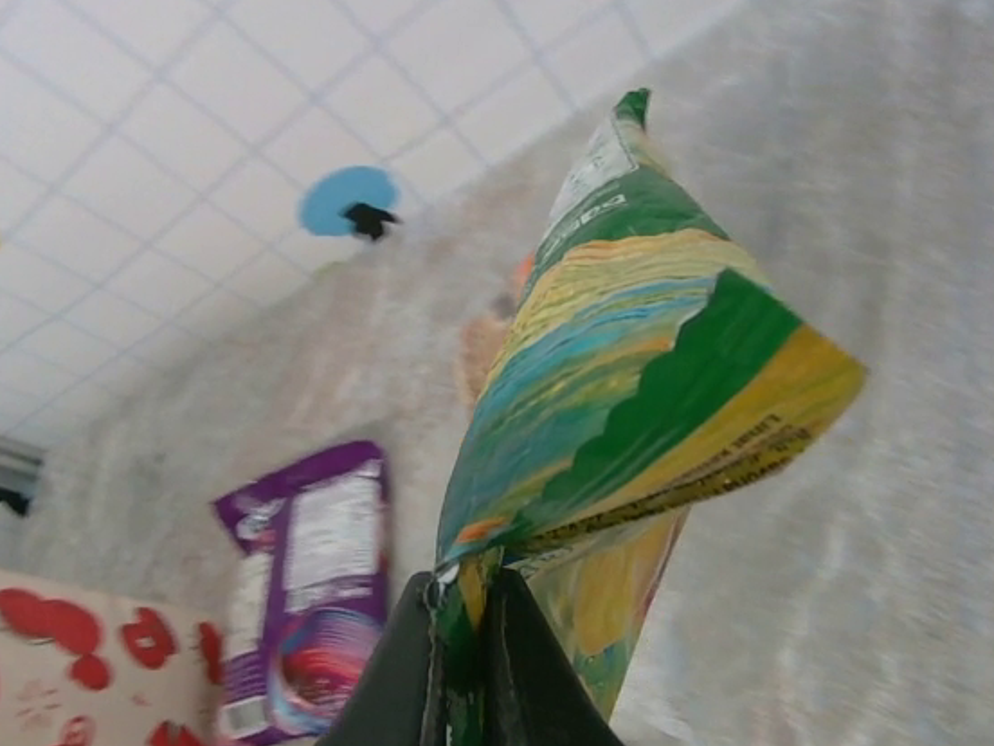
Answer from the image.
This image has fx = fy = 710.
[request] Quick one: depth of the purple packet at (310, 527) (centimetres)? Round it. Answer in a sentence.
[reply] I'd say 42 cm.
